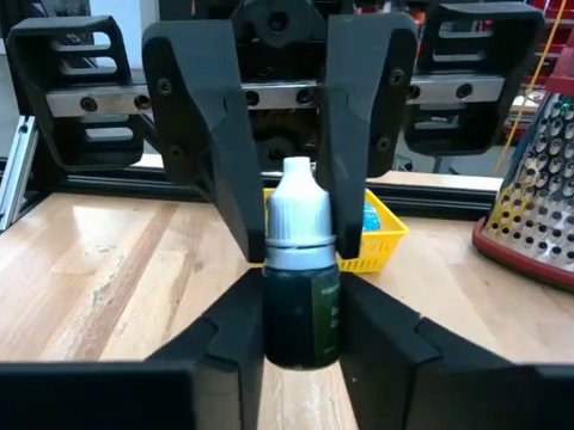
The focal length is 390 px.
The white cap seen at (299, 216) sits 8.9 centimetres from the camera.
The estimated depth of point (403, 49) from the camera is 12.5 centimetres.
Measured from the camera, point (113, 91) is 13.8 centimetres away.
Of point (560, 148) and point (331, 240), the camera is farther from point (560, 148).
